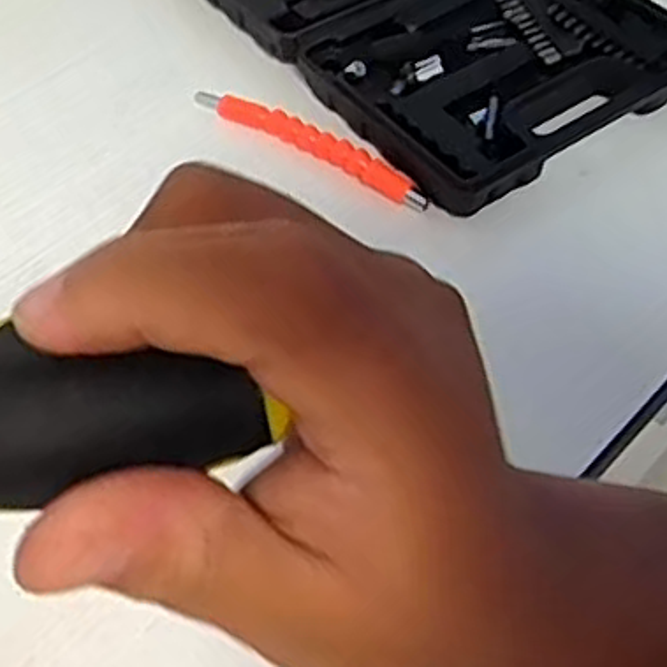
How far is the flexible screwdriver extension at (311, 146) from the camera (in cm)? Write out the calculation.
Edges: (199, 91), (428, 202)
Real size ≈ 15.1 cm
Size in pixels = √((428 - 199)² + (202 - 91)²) = 254 px
Focal length ≈ 980 px
Distance = focal length × real size / size in pixels = 980 × 15.1 / 254 = 58.3 cm
